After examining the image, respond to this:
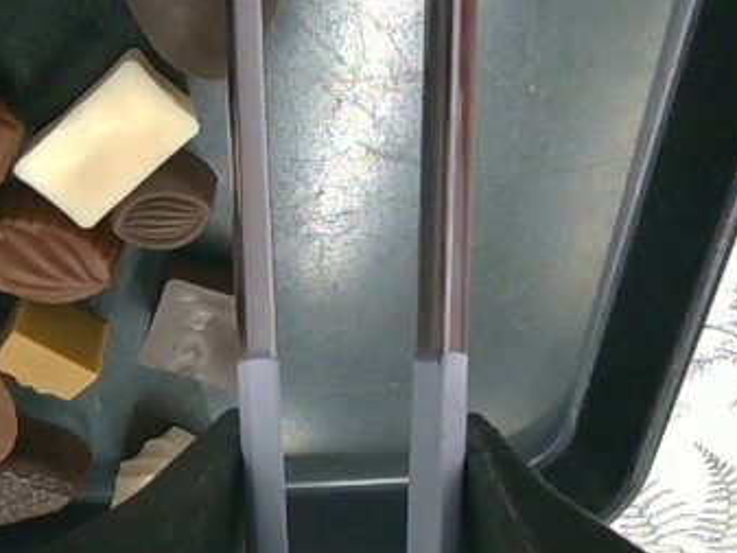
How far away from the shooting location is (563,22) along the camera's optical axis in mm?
218

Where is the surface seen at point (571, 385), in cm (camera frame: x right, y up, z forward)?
(6.1, -3.3, 28.1)

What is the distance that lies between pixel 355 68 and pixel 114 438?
125 mm

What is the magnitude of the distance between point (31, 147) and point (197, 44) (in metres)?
0.043

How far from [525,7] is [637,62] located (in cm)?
3.3

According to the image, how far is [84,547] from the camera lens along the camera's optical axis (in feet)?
0.293

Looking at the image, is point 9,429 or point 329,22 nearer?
point 329,22

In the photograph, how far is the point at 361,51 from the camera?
215mm

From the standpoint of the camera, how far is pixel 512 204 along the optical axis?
243 mm

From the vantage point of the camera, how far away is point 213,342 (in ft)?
0.756

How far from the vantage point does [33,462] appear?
0.815 feet

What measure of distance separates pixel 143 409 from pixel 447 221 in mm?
160

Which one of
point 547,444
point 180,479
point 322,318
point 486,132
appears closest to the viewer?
point 180,479

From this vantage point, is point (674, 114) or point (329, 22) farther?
point (674, 114)

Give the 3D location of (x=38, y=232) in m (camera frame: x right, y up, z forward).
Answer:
(-0.074, 0.010, 0.210)

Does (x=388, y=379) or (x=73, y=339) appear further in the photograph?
(x=388, y=379)

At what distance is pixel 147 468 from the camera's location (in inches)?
10.04

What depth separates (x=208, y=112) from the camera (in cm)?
21.7

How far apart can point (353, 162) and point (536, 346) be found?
8.1 centimetres

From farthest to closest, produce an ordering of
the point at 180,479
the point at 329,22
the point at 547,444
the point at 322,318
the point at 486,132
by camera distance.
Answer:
the point at 547,444 > the point at 322,318 > the point at 486,132 > the point at 329,22 > the point at 180,479

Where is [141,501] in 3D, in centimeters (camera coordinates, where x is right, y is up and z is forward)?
(-2.5, -2.5, 10.2)

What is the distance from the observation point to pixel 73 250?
0.700 ft

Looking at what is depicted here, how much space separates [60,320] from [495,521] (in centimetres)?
15.7
